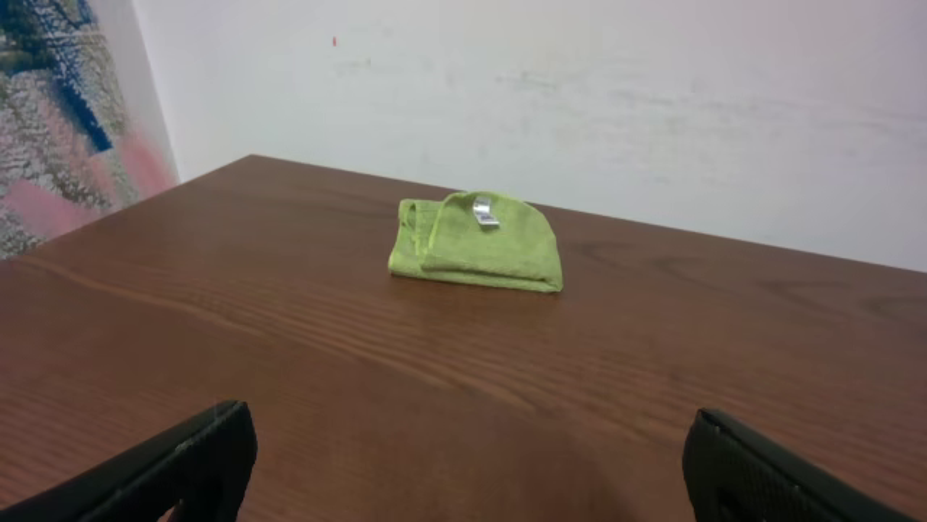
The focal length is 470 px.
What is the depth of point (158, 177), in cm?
83.8
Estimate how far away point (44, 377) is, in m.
0.325
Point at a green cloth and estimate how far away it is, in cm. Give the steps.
Pixel: (478, 242)
Endpoints: (397, 229), (556, 246)
Apparent span = √((556 - 397)² + (246 - 229)²) = 160 px
Real span ≈ 16.3 cm
Distance from the camera = focal length · real span / apparent span = 470 · 16.3 / 160 = 47.9 cm
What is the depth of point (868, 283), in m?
0.501
